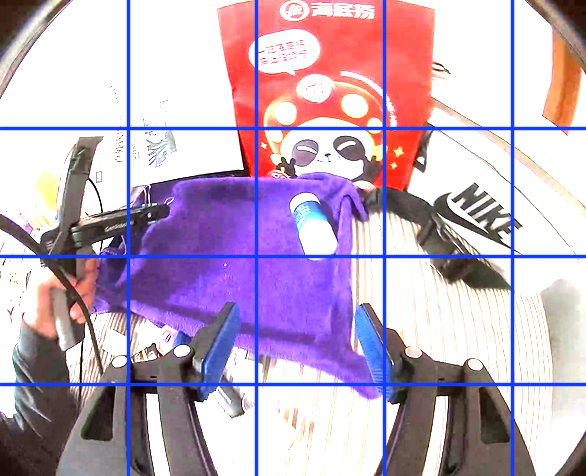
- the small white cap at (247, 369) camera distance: 16.7 centimetres.
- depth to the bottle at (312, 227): 23.3 centimetres.
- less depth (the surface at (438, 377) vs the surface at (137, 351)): The surface at (438, 377).
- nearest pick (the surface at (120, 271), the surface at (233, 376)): The surface at (233, 376).
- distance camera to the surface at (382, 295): 22.4 centimetres.
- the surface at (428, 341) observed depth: 18.7 centimetres.
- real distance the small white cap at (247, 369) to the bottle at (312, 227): 15.2 centimetres.
